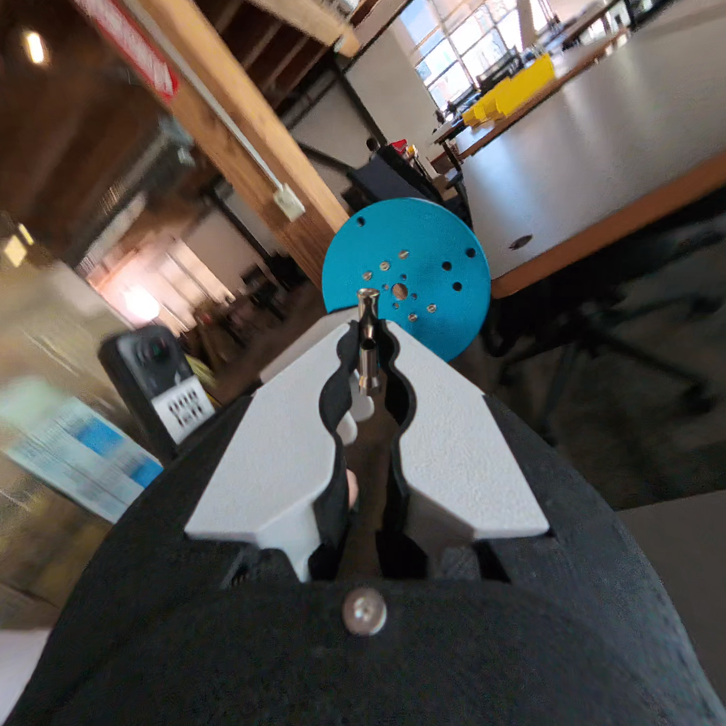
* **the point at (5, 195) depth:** 4.08 metres
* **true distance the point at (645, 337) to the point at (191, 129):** 1.96 metres
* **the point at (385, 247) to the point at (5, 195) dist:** 5.80 metres
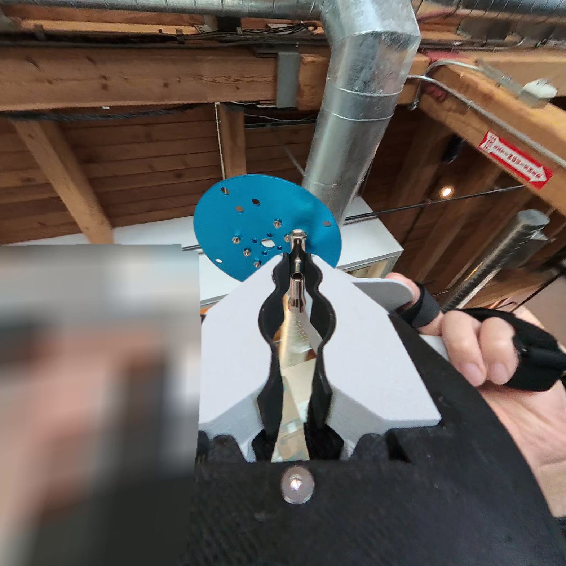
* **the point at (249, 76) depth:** 1.69 metres
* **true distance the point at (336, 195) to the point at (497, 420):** 2.18 metres
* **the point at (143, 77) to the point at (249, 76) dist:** 0.56 metres
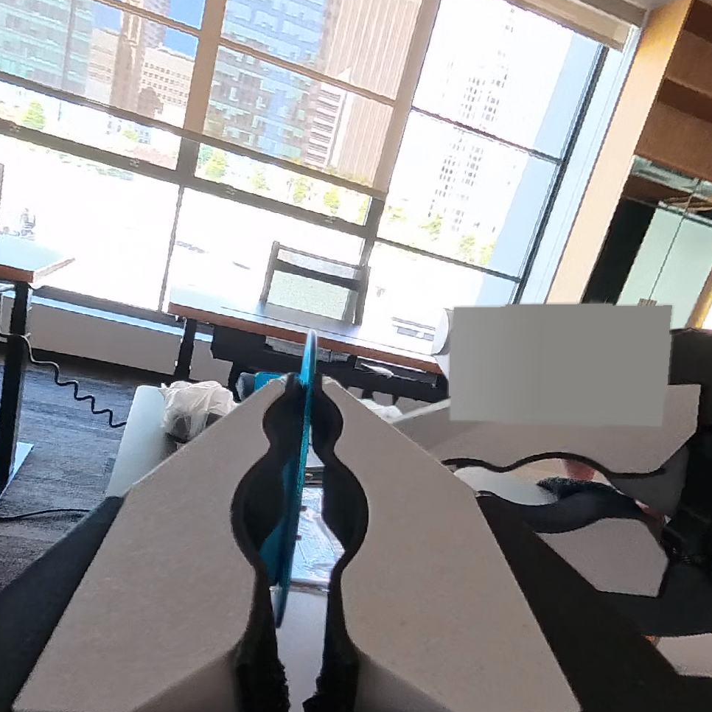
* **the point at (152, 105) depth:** 3.58 metres
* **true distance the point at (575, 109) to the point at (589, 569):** 4.65 metres
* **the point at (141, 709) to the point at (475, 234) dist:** 4.43 metres
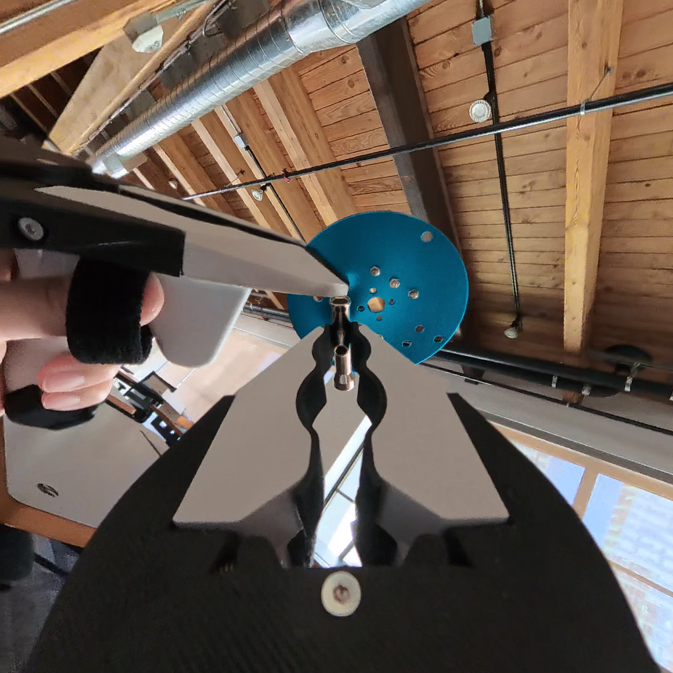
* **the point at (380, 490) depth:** 0.07 metres
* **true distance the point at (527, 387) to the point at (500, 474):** 4.33 metres
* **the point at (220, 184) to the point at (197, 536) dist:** 5.48 metres
